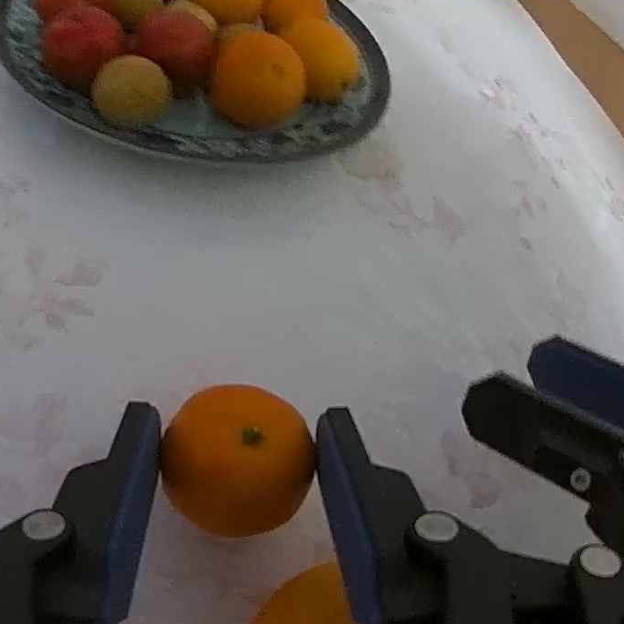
Query: Does the orange at [238, 453] have a width larger than 0.05 m?
[A] Yes
[B] No
Result: B
Query: How far away does the blue patterned plate at [193, 133] sit from the point where this was shot?
[A] 0.333 m
[B] 0.200 m
[C] 0.554 m
Result: B
